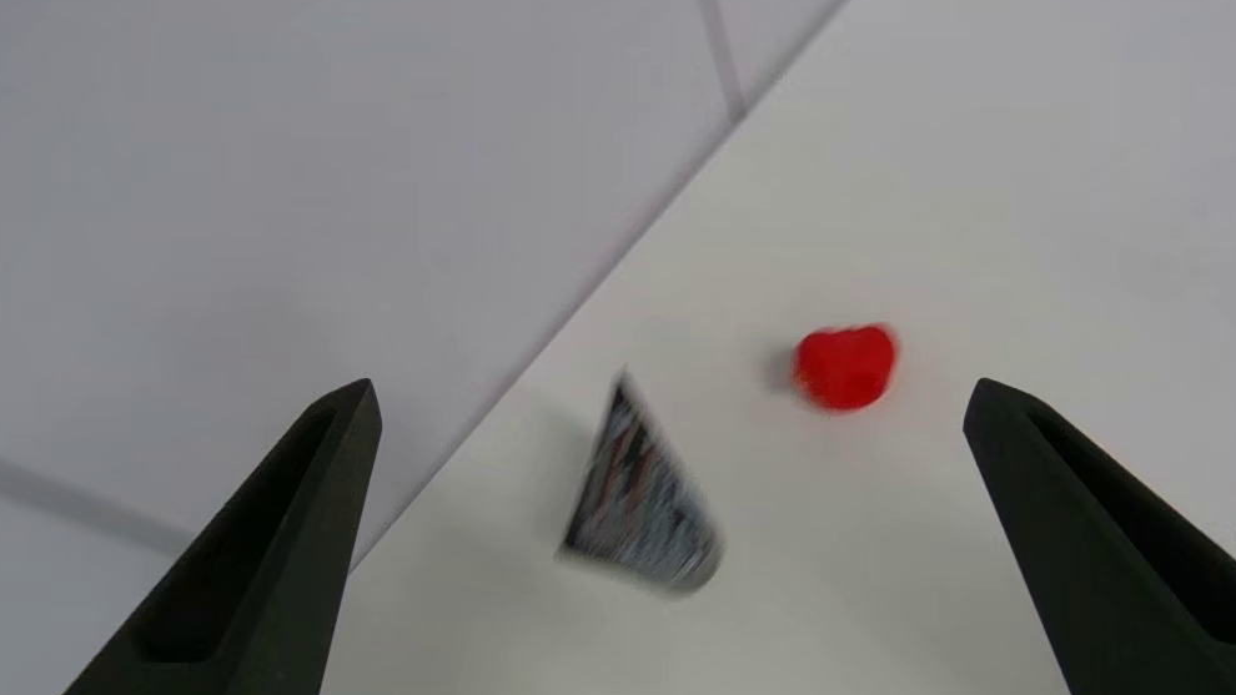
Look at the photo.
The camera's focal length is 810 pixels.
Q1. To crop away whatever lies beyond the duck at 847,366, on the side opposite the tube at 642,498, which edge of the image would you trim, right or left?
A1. right

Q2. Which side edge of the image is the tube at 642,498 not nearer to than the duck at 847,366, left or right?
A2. right

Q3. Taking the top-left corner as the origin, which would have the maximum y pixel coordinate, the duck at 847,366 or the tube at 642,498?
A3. the tube

